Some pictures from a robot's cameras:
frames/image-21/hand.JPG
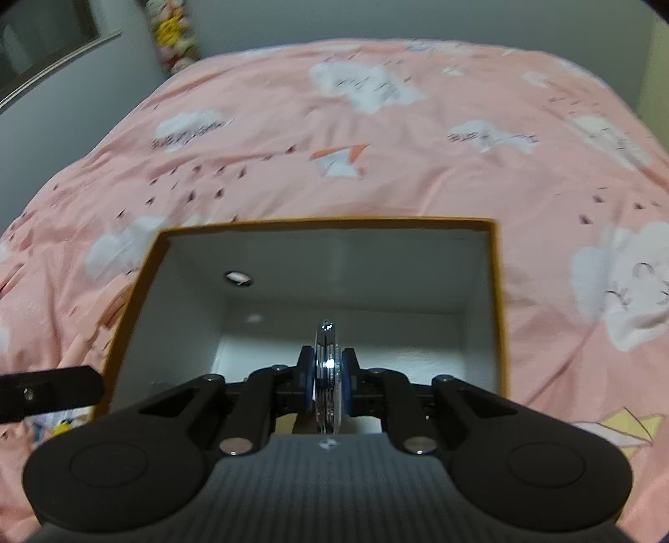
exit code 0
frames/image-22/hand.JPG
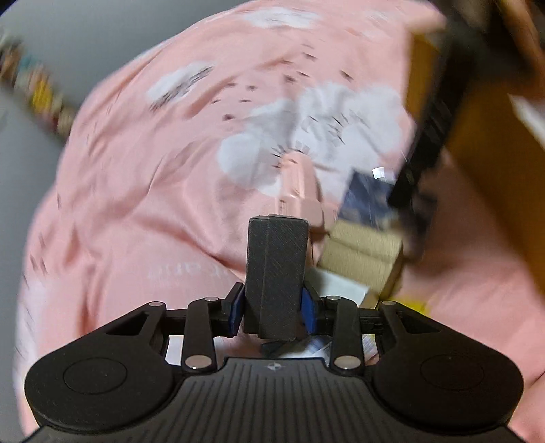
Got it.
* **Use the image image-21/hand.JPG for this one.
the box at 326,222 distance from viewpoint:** 16.6 cm.
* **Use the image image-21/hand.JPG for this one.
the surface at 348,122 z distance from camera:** 46.3 cm.
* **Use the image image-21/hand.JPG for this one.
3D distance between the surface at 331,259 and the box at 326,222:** 3.7 cm.
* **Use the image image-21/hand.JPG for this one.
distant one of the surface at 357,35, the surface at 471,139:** The surface at 357,35.
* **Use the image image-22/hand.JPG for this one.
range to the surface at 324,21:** 49.9 cm.
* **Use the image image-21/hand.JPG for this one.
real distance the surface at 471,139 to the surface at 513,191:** 20.3 cm.
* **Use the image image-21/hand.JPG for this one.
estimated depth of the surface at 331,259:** 19.8 cm.
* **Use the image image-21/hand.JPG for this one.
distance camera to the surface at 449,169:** 31.6 cm.
